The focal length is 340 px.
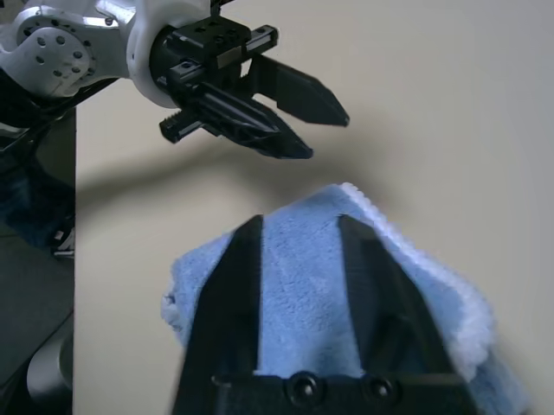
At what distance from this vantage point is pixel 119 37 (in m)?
0.23

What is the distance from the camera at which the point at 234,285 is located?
0.09 metres

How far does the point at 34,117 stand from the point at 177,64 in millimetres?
154

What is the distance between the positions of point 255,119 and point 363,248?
113 millimetres

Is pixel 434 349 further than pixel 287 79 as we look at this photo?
No

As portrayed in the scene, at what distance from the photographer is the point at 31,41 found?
236 millimetres

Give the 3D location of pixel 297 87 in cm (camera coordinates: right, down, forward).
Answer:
(1.6, -7.6, 21.5)

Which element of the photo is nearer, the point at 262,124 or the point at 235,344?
the point at 235,344

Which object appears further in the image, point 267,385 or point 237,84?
point 237,84

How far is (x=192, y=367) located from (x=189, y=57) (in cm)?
18.2

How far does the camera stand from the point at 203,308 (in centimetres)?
8.5

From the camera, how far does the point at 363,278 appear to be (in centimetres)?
10.0

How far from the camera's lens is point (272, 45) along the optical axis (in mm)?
243

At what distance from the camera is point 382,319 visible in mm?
88

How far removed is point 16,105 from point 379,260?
11.88 inches

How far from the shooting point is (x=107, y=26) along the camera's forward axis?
230mm

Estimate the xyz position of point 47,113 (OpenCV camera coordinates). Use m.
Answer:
(-0.186, -0.078, 0.279)
